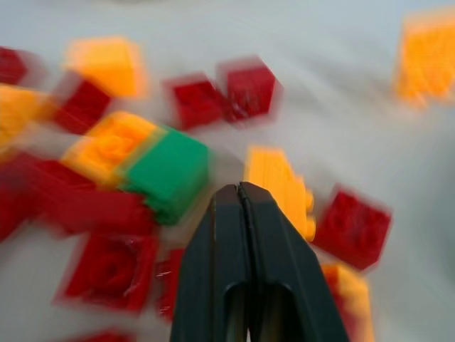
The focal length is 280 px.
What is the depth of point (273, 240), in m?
0.065
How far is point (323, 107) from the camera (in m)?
0.205
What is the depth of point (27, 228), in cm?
14.6
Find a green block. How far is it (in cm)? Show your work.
Location: (171, 172)
Edges: (146, 201), (201, 143)
Span in the image = sqrt((201 - 146)^2 + (201 - 143)^2) = 80 px
Physical span: about 4.0 cm
Depth = focal length * physical span / span in the image = 280 * 4.0 / 80 = 14.0 cm
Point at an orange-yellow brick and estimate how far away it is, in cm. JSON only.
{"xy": [97, 156], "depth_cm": 14.4}
